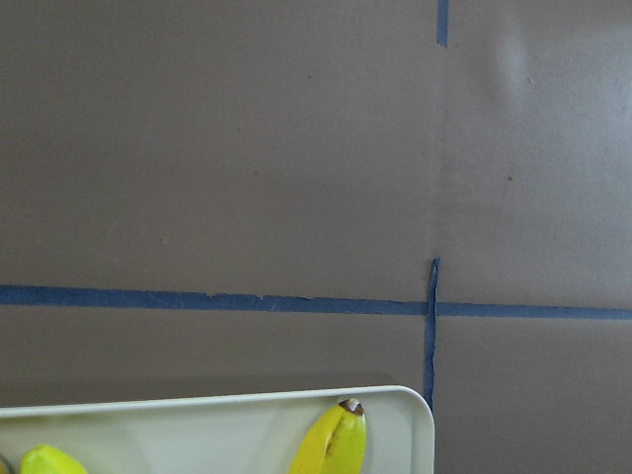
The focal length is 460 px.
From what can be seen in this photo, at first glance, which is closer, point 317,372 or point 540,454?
point 317,372

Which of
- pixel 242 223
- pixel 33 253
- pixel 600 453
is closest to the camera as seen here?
pixel 33 253

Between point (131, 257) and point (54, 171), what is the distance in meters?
0.06

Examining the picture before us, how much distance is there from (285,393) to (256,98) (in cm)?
18.6

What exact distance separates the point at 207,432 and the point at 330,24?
27.7 cm

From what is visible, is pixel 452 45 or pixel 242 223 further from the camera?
pixel 452 45

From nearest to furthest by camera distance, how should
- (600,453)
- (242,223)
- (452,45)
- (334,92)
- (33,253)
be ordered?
1. (33,253)
2. (242,223)
3. (334,92)
4. (452,45)
5. (600,453)

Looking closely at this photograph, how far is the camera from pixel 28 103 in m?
0.24

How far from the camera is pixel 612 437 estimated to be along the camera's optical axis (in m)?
0.42

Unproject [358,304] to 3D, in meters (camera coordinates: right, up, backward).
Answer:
(0.029, -0.045, -0.317)

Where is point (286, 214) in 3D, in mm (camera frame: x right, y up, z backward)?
(-19, 16, -298)

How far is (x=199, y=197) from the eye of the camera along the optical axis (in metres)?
0.28

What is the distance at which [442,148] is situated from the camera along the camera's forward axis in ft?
1.17

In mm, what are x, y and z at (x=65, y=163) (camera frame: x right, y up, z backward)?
(-135, 41, -246)

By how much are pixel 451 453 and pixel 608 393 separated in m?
0.19

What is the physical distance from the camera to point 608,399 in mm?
426

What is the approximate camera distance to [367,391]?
0.30 metres

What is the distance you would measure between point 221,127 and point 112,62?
0.07m

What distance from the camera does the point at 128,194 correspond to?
259mm

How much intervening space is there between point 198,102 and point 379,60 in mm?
139

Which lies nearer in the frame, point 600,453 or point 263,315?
point 263,315

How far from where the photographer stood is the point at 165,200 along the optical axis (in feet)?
0.88

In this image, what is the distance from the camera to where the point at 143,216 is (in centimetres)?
26.1
